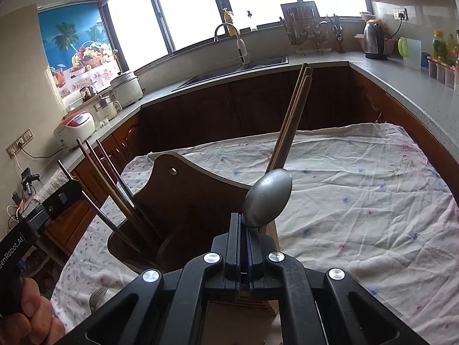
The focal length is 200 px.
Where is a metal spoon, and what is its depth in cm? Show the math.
Location: (267, 198)
Edge pixels: (243, 222), (290, 175)
Span in pixels = sqrt((290 - 243)^2 + (222 - 175)^2) = 66 px
True span: about 3.6 cm
Depth = focal length * true span / span in pixels = 200 * 3.6 / 66 = 10.9 cm
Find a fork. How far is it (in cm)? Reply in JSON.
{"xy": [100, 292], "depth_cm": 23.0}
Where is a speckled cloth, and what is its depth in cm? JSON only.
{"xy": [369, 208], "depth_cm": 24.6}
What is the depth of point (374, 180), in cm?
28.2
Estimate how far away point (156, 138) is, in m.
1.449
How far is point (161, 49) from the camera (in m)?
1.677
